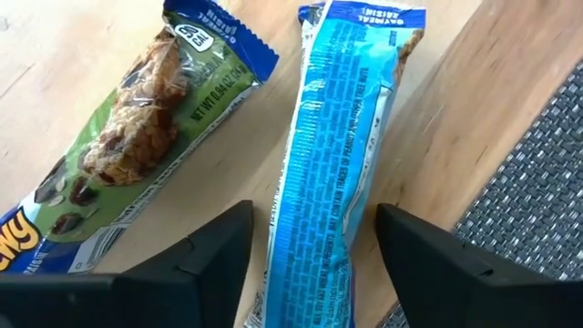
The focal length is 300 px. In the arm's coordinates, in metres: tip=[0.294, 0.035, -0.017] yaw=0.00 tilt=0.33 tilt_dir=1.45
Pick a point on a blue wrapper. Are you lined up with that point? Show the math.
Blue wrapper: at (363, 35)
Going straight down, the gripper lands at: (320, 218)
Gap right in the picture ≈ 0.007 m
Gap up in the picture ≈ 0.053 m
Picture right, in the arm's axes = (cos(yaw), sin(yaw)) = (cos(0.00), sin(0.00)) = (1.000, 0.000)
Picture up, in the arm's axes = (-sin(yaw), cos(yaw)) = (0.000, 1.000)
Move = gap right × picture right + gap up × picture up = 0.007 × (1.000, 0.000) + 0.053 × (0.000, 1.000) = (0.007, 0.053) m
Goal = tip + move = (0.294, 0.035) + (0.007, 0.053) = (0.301, 0.088) m
Distance to move = √(0.007² + 0.053²) = 0.053 m
Lined up (within 0.02 m)? 0.053 ≥ 0.02, so no
